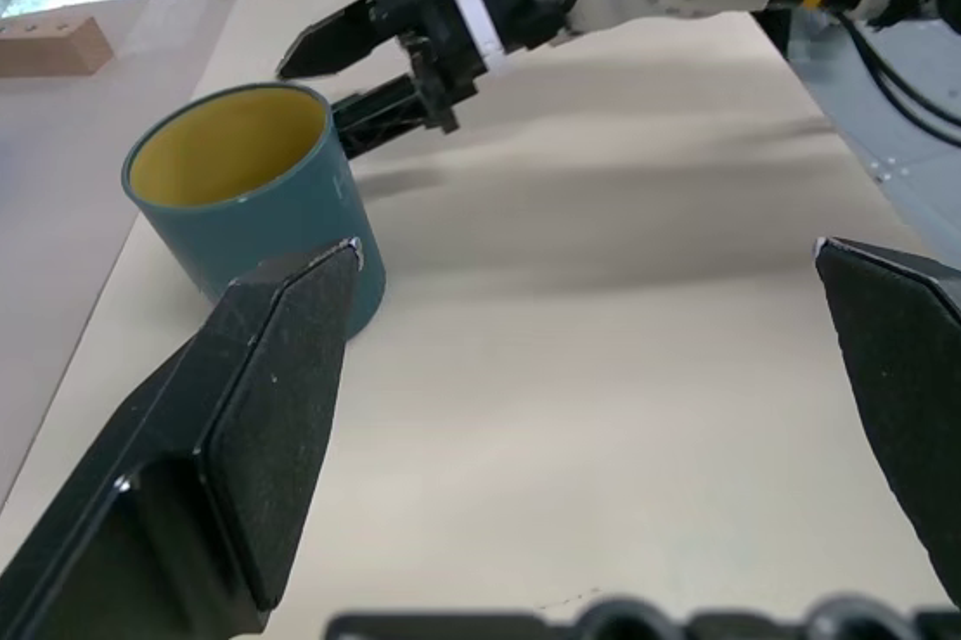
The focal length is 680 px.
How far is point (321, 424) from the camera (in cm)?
8.6
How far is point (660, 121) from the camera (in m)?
0.402
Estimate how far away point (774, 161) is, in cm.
36.6
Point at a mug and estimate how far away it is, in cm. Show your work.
Pixel: (257, 206)
Edge pixels: (171, 253), (358, 189)
Apparent size = sqrt((358 - 171)^2 + (253 - 189)^2) = 198 px
Real size: about 8.0 cm
Distance from the camera = focal length * real size / apparent size = 680 * 8.0 / 198 = 27.5 cm
